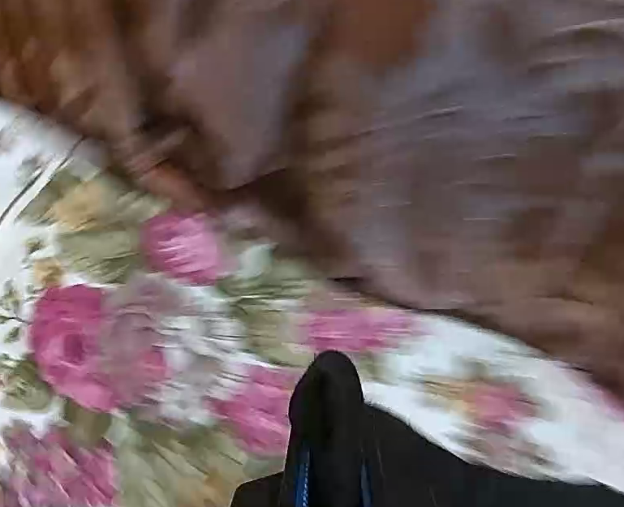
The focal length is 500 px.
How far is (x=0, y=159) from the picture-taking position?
0.245 m

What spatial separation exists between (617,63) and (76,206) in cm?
27.5

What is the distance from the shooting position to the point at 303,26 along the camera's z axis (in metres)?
0.203

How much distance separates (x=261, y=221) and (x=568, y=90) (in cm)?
18.9

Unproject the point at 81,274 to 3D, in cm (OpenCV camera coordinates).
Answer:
(-11.4, 0.8, 23.0)

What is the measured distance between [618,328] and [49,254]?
38.4 centimetres

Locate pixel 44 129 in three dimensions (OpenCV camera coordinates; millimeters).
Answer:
(-164, -81, 272)

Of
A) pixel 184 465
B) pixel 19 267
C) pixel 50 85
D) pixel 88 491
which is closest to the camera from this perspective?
pixel 88 491

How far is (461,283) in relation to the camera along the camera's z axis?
31.0 cm

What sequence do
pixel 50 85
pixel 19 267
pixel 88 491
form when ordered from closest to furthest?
pixel 88 491, pixel 19 267, pixel 50 85

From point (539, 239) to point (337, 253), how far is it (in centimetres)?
12.0

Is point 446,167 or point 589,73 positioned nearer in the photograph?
point 589,73

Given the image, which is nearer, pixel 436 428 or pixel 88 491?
pixel 88 491

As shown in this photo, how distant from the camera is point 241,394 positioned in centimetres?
22.8

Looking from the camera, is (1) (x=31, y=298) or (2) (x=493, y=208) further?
(2) (x=493, y=208)

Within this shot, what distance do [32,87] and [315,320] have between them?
22.1 cm

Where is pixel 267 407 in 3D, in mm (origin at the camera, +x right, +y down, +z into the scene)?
(-22, 72, 228)

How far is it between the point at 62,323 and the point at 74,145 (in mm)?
122

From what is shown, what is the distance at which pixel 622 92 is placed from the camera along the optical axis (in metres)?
0.186

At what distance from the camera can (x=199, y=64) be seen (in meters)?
0.225

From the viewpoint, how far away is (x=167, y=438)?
0.198 m

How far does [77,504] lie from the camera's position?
16.4 cm

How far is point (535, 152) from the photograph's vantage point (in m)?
0.220
